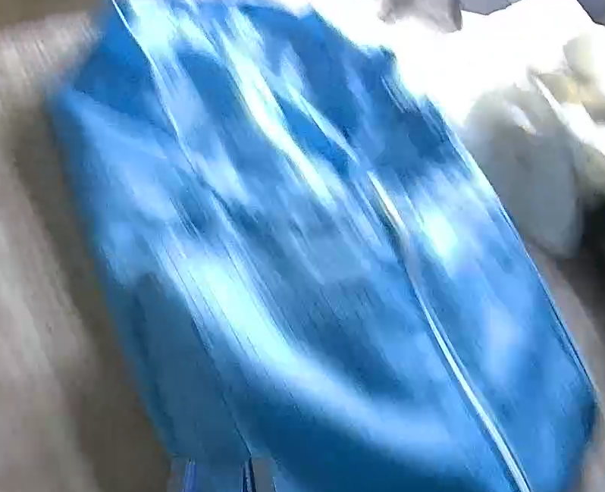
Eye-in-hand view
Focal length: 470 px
(1) From this vantage point, how far off is the blue zip-up garment at 304,289?
Solution: approximately 22.4 cm
(2) camera to the spot at 312,479 distance pls
Solution: approximately 17.4 cm
(3) Judge whether the spot at 52,239 lies more than 60 cm away from the camera.
Solution: no
(4) Give me the range from the camera to the spot at 124,490.
Solution: approximately 18.4 cm
(5) How far back from the lens is the spot at 549,236?
Solution: approximately 39.6 cm
(6) Please identify which of the spot at 42,179 and the spot at 169,438 is nearest the camera.
Solution: the spot at 169,438
